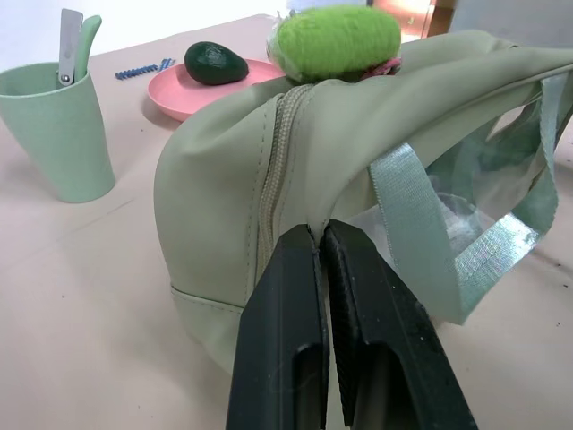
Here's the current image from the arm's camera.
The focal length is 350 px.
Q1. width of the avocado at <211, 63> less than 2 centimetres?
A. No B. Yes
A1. A. No

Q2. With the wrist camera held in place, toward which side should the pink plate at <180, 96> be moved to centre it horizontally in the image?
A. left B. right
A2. B. right

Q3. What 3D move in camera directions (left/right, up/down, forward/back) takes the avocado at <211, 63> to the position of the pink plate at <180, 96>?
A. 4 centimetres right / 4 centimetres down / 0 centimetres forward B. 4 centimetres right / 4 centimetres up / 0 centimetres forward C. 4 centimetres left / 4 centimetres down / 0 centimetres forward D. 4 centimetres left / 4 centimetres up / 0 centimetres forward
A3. C. 4 centimetres left / 4 centimetres down / 0 centimetres forward

